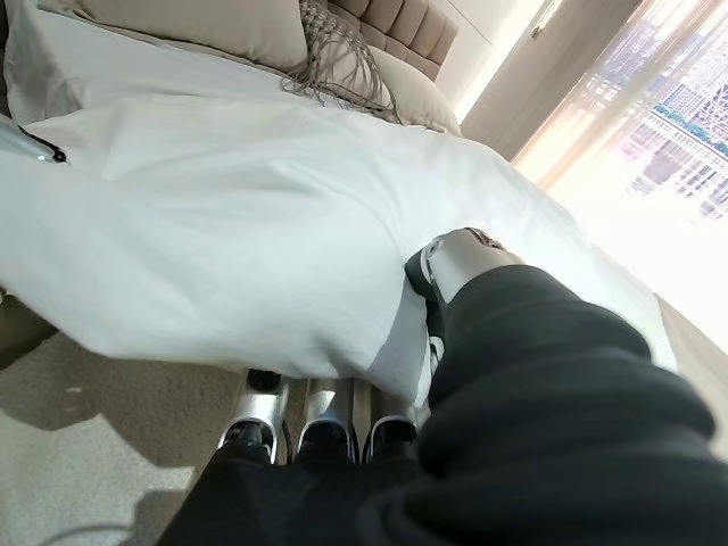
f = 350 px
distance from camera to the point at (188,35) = 80.2cm
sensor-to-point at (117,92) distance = 53.5cm
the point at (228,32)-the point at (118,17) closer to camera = the point at (118,17)
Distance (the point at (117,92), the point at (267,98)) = 35.1cm
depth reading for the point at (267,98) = 81.8cm
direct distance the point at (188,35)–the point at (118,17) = 14.2cm
